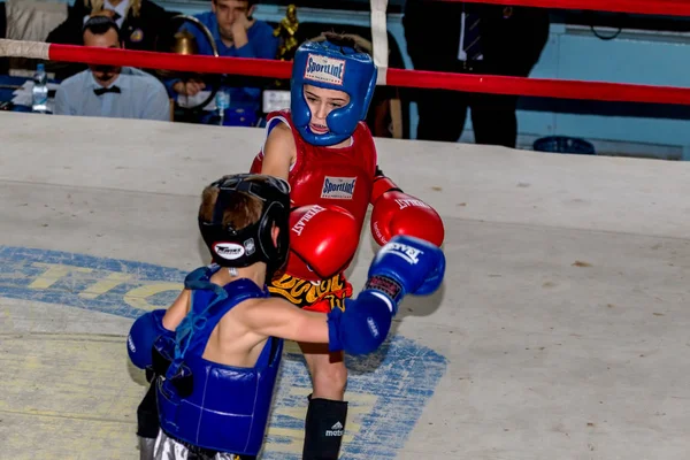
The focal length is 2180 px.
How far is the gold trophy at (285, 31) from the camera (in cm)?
1421.1
